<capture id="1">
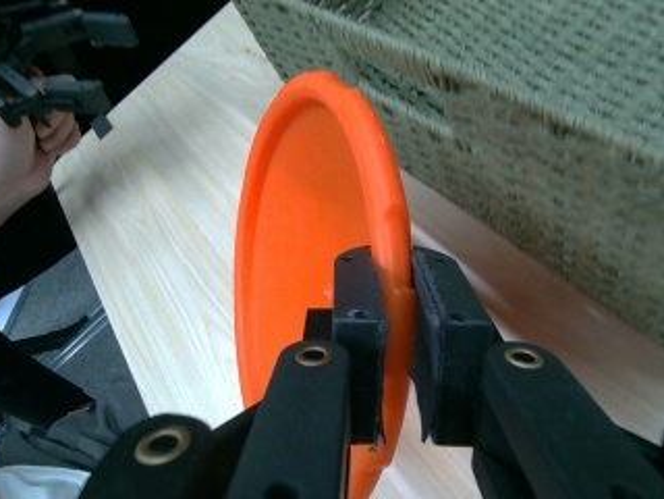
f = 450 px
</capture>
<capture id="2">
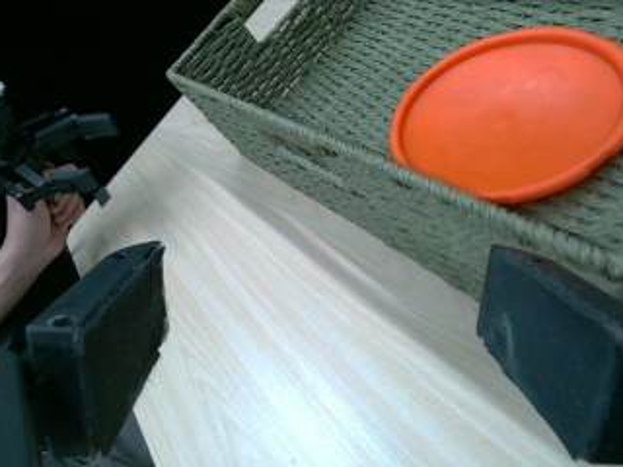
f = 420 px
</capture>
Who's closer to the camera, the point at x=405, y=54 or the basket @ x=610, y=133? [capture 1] the basket @ x=610, y=133
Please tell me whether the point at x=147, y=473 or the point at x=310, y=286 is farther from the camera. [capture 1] the point at x=310, y=286
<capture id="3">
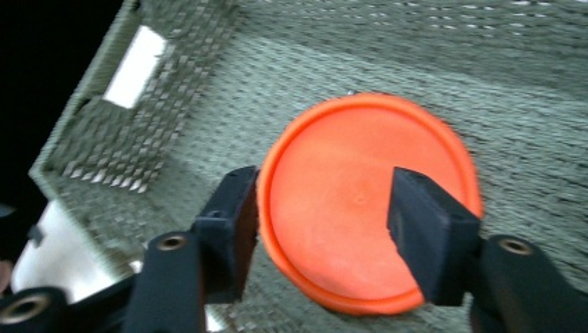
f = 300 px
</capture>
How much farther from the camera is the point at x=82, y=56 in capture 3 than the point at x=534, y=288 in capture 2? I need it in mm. 455 millimetres
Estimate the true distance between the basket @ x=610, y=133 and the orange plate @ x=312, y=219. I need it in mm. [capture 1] approximately 121 millimetres
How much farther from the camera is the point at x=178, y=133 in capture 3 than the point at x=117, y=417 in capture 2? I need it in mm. 285 millimetres
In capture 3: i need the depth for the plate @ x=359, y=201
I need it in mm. approximately 216 millimetres
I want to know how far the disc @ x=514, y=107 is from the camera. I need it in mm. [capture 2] approximately 295 millimetres
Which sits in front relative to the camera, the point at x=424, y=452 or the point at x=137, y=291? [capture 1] the point at x=424, y=452
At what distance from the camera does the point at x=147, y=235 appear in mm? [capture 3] approximately 251 millimetres
